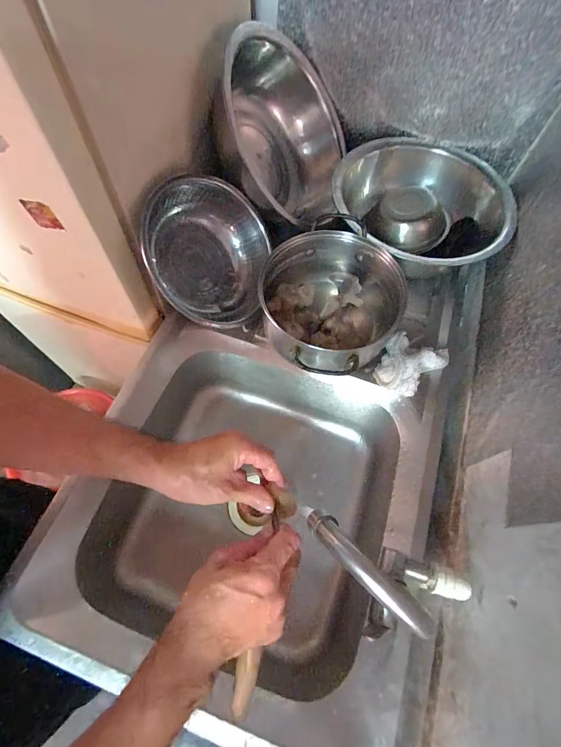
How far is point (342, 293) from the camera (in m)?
0.532
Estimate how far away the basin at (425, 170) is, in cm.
68.9
